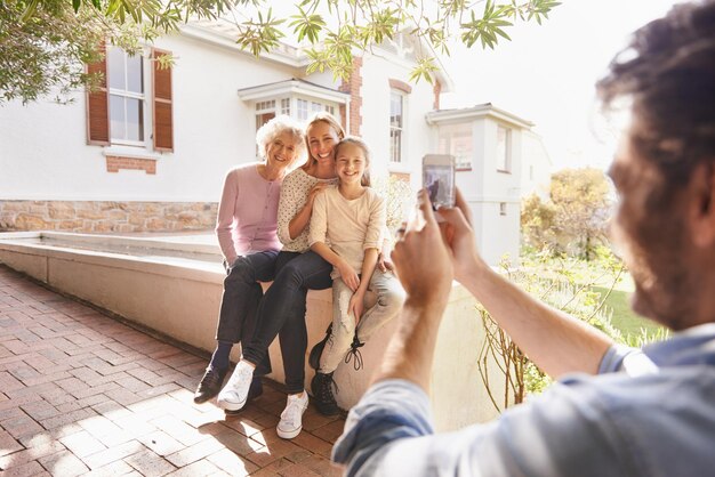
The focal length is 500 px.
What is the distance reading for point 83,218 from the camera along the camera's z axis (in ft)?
29.2

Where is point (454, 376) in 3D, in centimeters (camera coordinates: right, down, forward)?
(52, 74, 270)

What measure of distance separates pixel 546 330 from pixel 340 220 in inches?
71.6

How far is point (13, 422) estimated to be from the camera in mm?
2533

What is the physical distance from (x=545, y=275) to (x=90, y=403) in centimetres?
273

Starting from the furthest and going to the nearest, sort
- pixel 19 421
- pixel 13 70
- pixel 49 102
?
pixel 49 102 > pixel 13 70 > pixel 19 421

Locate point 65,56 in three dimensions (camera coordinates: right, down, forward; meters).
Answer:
(-4.12, -2.57, 7.09)

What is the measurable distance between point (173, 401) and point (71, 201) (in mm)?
7274

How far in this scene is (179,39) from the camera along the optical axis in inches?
392

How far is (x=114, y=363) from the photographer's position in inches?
133

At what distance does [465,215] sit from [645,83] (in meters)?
0.67

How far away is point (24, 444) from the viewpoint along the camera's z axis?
232cm

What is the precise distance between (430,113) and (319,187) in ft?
41.7

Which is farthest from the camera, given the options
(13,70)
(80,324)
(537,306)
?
(13,70)

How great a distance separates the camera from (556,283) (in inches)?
124

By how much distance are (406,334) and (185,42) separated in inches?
423

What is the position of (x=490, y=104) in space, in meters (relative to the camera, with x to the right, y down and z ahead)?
(3.82, -3.85, 14.39)

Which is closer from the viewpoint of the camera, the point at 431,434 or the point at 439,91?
the point at 431,434

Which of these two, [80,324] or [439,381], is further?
[80,324]

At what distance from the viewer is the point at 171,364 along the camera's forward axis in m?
3.39

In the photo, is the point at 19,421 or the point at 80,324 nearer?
the point at 19,421

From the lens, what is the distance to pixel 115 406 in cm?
273

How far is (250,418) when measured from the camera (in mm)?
2633
